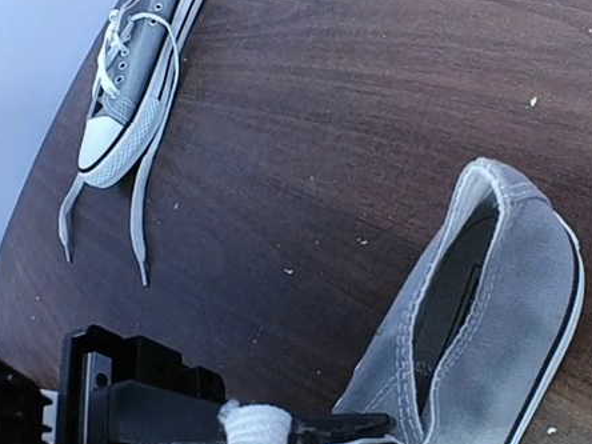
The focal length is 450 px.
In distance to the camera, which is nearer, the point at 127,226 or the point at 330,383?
the point at 330,383

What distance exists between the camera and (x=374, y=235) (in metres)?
0.231

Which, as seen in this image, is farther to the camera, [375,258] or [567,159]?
[375,258]

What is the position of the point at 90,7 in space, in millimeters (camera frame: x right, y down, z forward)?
(-316, -328, 591)

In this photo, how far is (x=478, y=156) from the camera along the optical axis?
0.686ft

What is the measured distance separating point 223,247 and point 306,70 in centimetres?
13.2

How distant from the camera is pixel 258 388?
0.796 feet

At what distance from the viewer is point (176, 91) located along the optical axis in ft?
1.263

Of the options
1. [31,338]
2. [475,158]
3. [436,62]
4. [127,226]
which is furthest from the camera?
[31,338]

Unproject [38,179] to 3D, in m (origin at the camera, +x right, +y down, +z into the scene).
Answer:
(-0.343, -0.053, 0.533)

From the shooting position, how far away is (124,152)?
14.06 inches

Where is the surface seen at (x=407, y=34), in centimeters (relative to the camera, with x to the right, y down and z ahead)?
(6.9, -11.4, 25.5)

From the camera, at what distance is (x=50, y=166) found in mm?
520

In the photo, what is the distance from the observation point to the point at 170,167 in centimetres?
35.3

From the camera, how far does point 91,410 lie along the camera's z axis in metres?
0.124

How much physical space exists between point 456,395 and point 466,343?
1.9 centimetres

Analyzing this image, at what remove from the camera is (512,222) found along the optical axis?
5.07 inches

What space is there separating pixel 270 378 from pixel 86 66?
51.3cm

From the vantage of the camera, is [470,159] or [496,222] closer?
[496,222]

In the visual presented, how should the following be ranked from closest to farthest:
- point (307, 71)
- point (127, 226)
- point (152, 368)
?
point (152, 368)
point (307, 71)
point (127, 226)

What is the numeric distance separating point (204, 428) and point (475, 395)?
0.309 feet

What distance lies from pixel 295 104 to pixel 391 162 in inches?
3.45

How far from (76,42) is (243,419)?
684 mm
